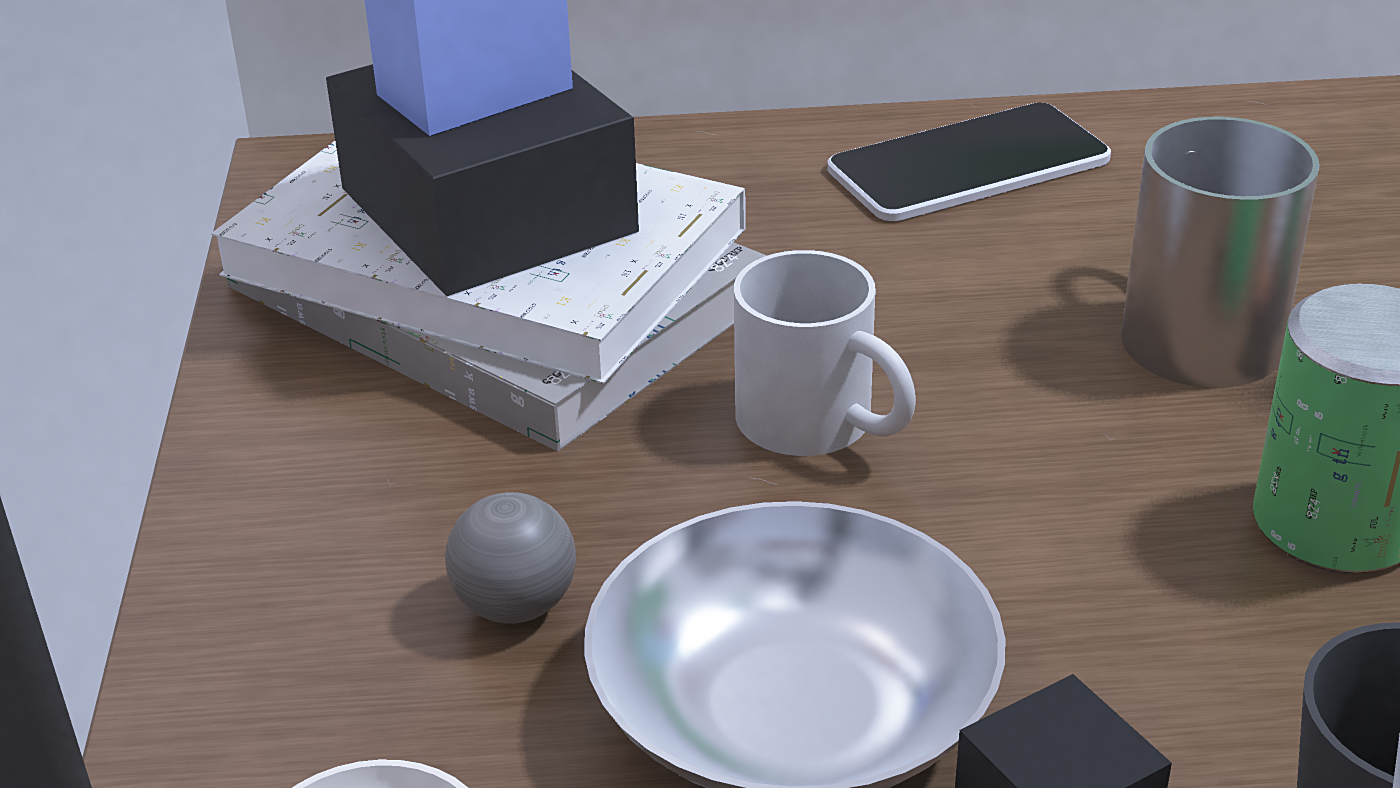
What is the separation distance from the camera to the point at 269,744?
784 mm

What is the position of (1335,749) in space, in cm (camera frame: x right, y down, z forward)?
(20.5, 11.5, 62.2)

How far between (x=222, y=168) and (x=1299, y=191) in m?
2.415

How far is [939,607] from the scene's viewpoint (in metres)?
0.808

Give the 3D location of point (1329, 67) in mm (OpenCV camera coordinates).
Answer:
(440, -228, 1346)

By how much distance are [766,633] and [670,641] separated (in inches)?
1.70

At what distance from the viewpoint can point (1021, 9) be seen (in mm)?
1302

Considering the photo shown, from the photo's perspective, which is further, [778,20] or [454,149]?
[778,20]

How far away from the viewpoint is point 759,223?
110.9cm

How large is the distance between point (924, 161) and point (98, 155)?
2.273 meters

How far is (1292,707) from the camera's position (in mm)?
789

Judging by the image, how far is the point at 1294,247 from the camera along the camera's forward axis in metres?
0.934

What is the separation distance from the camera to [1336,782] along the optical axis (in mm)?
630

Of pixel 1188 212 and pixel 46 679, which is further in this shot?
pixel 1188 212

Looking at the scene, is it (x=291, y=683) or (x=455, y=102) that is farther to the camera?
(x=455, y=102)

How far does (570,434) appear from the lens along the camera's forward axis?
3.101ft

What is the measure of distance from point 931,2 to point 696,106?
0.174 meters
